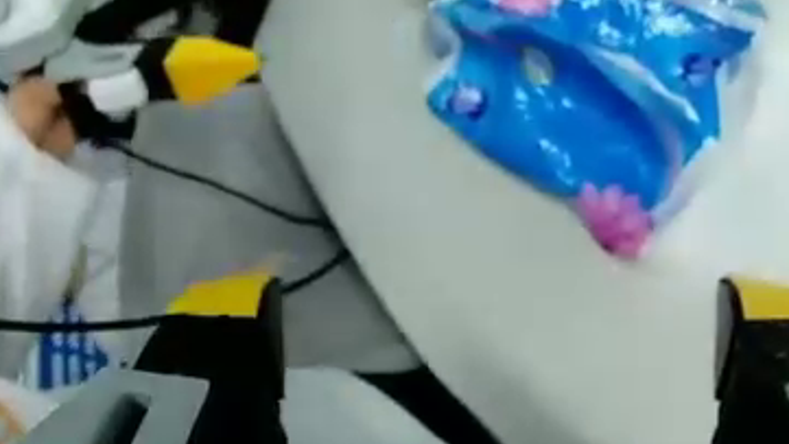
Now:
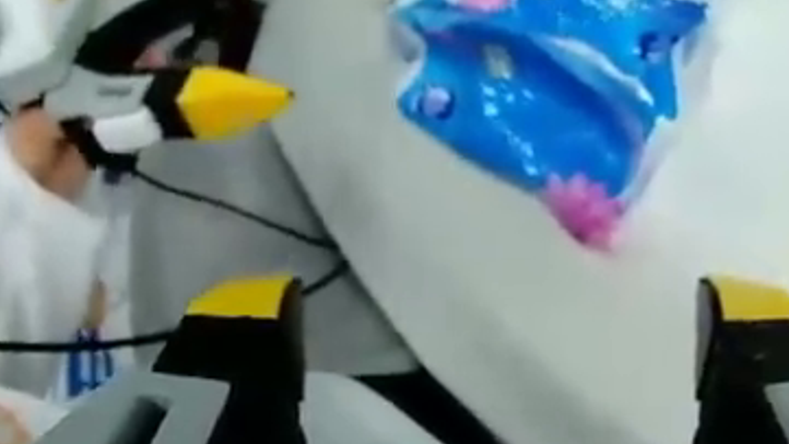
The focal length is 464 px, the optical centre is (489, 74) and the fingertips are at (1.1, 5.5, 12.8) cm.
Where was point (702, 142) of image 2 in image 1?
[742, 164]
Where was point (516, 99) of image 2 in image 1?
[554, 106]
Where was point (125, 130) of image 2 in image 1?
[117, 90]
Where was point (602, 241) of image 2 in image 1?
[631, 253]
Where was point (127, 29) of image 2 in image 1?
[123, 10]
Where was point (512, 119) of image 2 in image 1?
[547, 125]
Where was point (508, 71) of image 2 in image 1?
[547, 77]
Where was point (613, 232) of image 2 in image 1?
[643, 245]
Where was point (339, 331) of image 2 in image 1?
[336, 324]
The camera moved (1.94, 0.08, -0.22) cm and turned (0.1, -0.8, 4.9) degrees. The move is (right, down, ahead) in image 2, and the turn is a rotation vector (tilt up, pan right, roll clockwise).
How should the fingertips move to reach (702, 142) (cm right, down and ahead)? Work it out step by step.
In image 1: (742, 164)
Lens distortion: too large to triangulate
Estimated depth ≈ 15.2 cm
Right of the camera ≈ 7.6 cm
Down from the camera ≈ 2.4 cm
From the fingertips = (right, down, depth) - fingertips = (7.6, 2.4, 15.2) - (1.1, 5.5, 12.8) = (6.5, -3.1, 2.4) cm
If I closed now, would that point be between the fingertips? no
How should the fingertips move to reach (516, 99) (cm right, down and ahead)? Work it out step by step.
In image 1: (554, 106)
Lens distortion: small
With the camera's turn undone = (554, 106) rotated by (-0.1, 0.8, -4.9) degrees = (563, 101)
Shift in x = 563 - 516 = 47 px
Pixels from centre = 563 - 489 = 74 px
Depth = (focal length * move right - pixels from centre * move ahead) / shift = (464 * 1.94 - 74 * (-0.22)) / 47 = (900.16 - (-16.28)) / 47 = 916.44 / 47 = 19.5 cm
Right of the camera = (x - centre x) * depth / focal length = (516 - 489) * 19.5 / 464 = 1.1 cm
Down from the camera = (y - centre y) * depth / focal length = (99 - 74) * 19.5 / 464 = 1.1 cm
From the fingertips = (right, down, depth) - fingertips = (1.1, 1.1, 19.5) - (1.1, 5.5, 12.8) = (0.0, -4.4, 6.7) cm
If I closed now, would that point be between the fingertips? no
